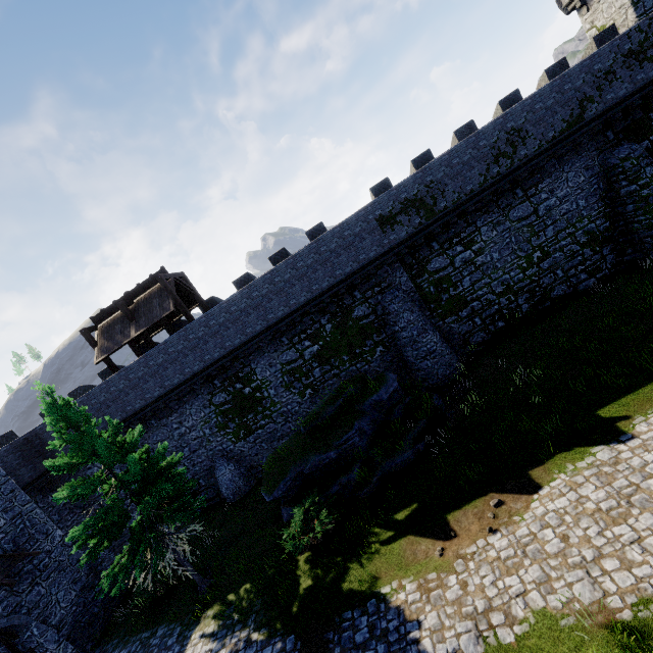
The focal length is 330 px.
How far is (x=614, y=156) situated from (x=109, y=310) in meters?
29.5

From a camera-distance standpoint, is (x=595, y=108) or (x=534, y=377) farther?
(x=595, y=108)

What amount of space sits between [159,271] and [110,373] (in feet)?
31.7

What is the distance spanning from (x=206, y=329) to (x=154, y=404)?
5.98 meters

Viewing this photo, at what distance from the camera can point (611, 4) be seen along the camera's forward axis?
19078mm

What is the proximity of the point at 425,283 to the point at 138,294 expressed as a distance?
1756 centimetres

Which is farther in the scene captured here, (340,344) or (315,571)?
(340,344)

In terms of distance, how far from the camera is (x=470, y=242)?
701 inches

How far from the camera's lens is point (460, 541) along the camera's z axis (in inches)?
382

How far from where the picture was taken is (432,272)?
18188 mm

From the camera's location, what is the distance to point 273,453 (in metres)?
17.0

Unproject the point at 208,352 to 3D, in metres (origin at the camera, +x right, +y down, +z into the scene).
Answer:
(-6.84, 1.51, 18.95)

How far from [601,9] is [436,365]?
23860 mm

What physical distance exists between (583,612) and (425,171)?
1696cm

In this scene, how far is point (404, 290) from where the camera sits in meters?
18.4

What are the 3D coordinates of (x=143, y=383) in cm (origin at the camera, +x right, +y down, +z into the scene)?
(-1091, 337, 1945)

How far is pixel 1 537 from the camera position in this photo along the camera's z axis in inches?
594

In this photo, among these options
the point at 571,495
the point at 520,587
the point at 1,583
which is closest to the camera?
the point at 520,587

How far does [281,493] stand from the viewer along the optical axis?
14773mm

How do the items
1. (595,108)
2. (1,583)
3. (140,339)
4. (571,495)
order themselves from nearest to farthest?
(571,495), (1,583), (595,108), (140,339)

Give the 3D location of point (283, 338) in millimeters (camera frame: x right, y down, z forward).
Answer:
(-2548, 690, 19188)

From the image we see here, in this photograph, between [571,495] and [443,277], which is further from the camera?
[443,277]

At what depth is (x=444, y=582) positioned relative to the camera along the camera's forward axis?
8.80 metres
